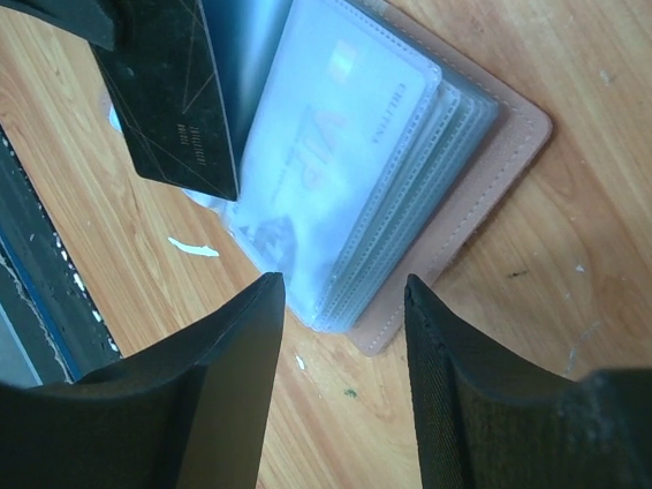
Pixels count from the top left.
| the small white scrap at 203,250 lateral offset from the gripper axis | 2.5 inches to the left |
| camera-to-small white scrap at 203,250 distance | 8.7 inches |
